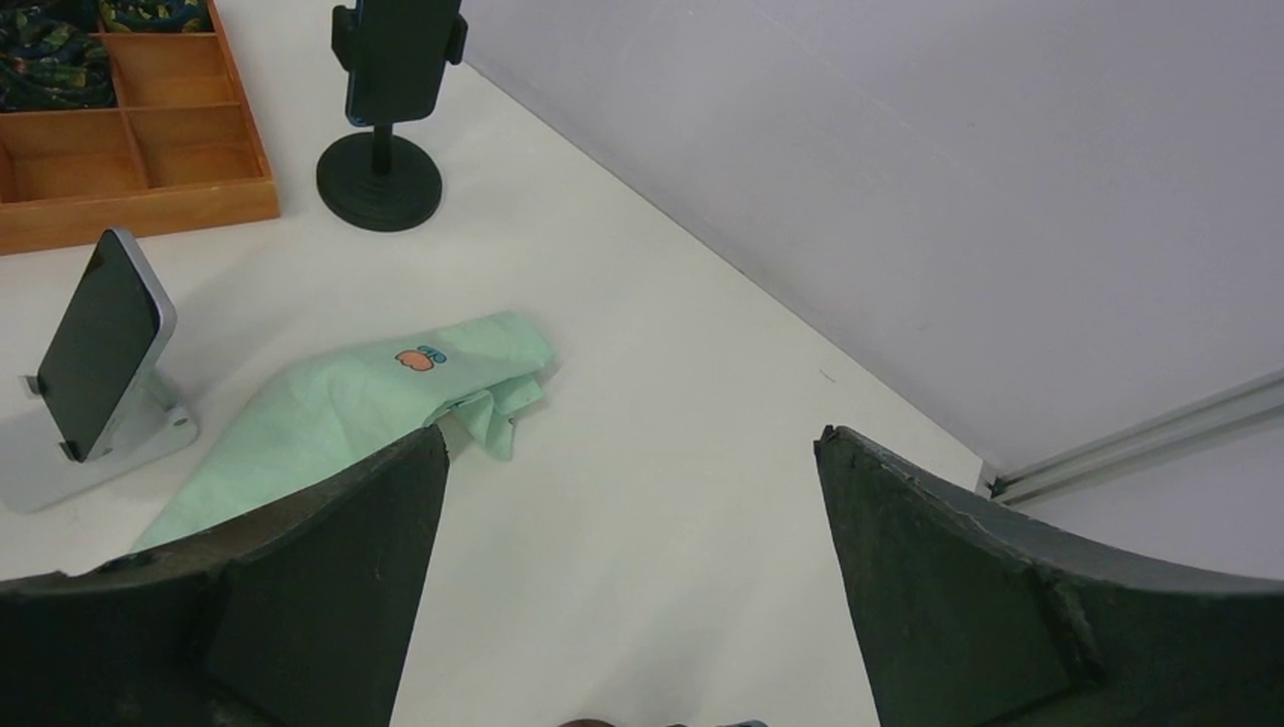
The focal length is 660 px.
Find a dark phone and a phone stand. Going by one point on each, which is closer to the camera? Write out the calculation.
Dark phone: pixel (398, 105), depth ≈ 50.2 cm
Phone stand: pixel (41, 476), depth ≈ 42.8 cm
Compare the depths: 42.8 < 50.2
Closer: phone stand
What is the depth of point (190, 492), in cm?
44.5
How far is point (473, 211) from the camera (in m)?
0.649
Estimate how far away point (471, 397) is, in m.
0.498
